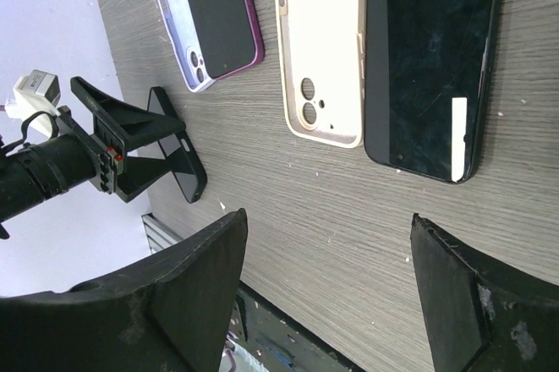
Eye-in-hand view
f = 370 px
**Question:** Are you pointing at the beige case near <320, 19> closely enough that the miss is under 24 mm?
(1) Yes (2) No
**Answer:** (1) Yes

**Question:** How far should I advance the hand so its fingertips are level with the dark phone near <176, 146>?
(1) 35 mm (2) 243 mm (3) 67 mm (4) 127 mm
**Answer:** (2) 243 mm

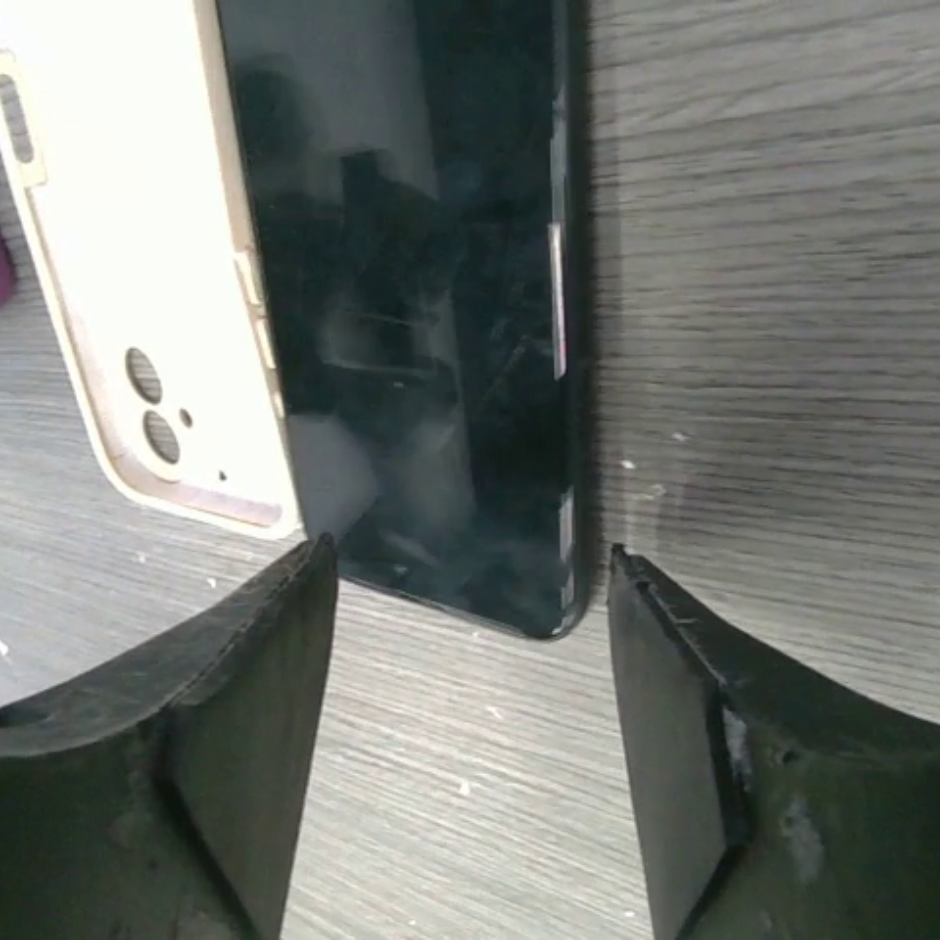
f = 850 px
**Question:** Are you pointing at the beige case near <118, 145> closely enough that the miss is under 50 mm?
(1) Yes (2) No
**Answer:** (2) No

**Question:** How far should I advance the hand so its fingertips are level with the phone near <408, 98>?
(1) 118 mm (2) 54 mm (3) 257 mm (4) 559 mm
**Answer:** (2) 54 mm

